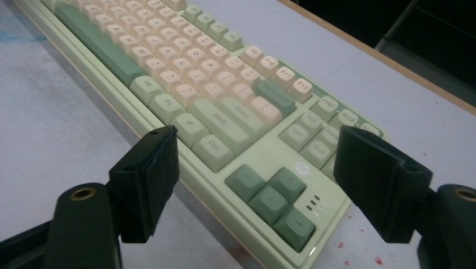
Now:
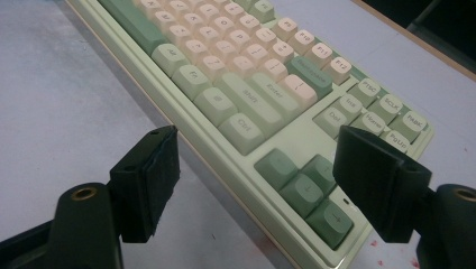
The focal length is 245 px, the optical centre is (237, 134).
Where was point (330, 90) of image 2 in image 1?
[294, 108]
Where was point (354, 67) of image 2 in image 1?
[315, 86]
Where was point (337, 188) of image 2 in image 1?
[301, 196]
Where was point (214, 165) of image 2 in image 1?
[190, 183]
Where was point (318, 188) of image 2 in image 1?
[282, 198]
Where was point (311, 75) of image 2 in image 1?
[276, 96]
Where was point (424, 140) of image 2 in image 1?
hidden
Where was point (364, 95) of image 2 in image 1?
[324, 111]
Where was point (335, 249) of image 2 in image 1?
[299, 251]
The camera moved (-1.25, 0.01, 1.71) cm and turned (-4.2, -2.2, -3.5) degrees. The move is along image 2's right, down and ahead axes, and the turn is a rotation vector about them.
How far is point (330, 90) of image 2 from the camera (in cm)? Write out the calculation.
Same point in image 1: (294, 108)
Lens distortion: small
With the camera's turn undone = (294, 108) rotated by (4.2, 2.2, 3.5) degrees = (307, 93)
Parallax in x = 307 - 330 = -23 px
Pixels from centre = 307 - 237 = 70 px
Depth = (focal length * move right - pixels from centre * move ahead) / parallax = (245 * (-1.25) - 70 * 1.71) / (-23) = (-306.25 - 119.7) / (-23) = -425.95 / (-23) = 18.5 cm
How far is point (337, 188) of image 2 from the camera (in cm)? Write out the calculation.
Same point in image 1: (301, 196)
Lens distortion: small
With the camera's turn undone = (301, 196) rotated by (4.2, 2.2, 3.5) degrees = (307, 182)
Parallax in x = 307 - 337 = -30 px
Pixels from centre = 307 - 237 = 70 px
Depth = (focal length * move right - pixels from centre * move ahead) / parallax = (245 * (-1.25) - 70 * 1.71) / (-30) = (-306.25 - 119.7) / (-30) = -425.95 / (-30) = 14.2 cm
